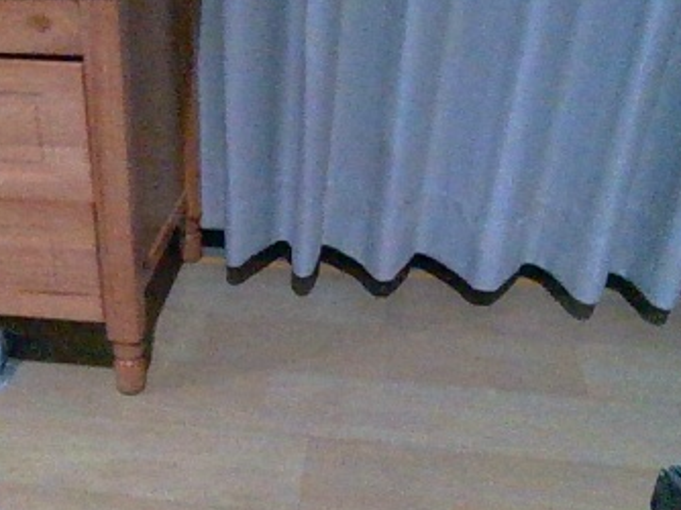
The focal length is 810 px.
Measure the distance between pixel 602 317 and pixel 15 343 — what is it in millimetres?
820

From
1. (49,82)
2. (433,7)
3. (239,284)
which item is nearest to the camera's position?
(49,82)

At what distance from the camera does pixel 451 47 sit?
3.364ft

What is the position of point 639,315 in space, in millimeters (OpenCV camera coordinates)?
(423, 88, 1206)

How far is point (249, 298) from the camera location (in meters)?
1.191

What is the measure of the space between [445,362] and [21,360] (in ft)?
1.828

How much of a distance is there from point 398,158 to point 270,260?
12.60 inches

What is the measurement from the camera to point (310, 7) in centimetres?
98.9

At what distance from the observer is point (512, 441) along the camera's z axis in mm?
954

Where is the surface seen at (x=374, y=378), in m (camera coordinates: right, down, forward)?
(0.042, 0.159, 1.045)

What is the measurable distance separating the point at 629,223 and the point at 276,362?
1.568 feet

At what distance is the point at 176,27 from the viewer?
98.1 centimetres

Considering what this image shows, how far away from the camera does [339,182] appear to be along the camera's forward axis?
3.679 ft

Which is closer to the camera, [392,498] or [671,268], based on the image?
[392,498]

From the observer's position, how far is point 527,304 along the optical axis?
1.215 metres

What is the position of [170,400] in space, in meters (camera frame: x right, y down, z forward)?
(-0.208, 0.179, 0.970)

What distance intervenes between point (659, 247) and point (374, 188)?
36.3cm

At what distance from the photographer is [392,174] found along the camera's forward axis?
1.070 metres

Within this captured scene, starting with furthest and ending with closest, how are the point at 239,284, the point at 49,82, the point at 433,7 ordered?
the point at 239,284, the point at 433,7, the point at 49,82

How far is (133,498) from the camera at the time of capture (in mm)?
821

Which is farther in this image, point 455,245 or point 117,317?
point 455,245

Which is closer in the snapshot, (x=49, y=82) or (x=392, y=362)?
(x=49, y=82)

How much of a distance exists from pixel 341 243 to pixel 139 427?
39.8cm
